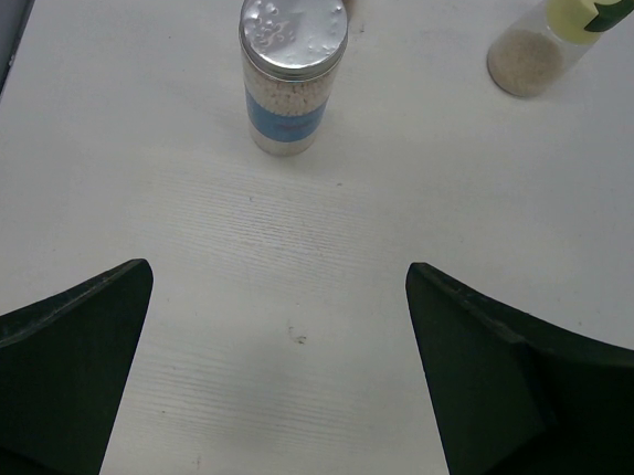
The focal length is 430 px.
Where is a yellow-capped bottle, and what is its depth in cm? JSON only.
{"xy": [546, 42], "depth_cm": 32.1}
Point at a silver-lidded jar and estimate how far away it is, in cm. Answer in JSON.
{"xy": [293, 30], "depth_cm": 21.8}
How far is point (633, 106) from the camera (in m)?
0.385
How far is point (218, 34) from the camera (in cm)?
37.5
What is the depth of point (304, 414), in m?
0.328
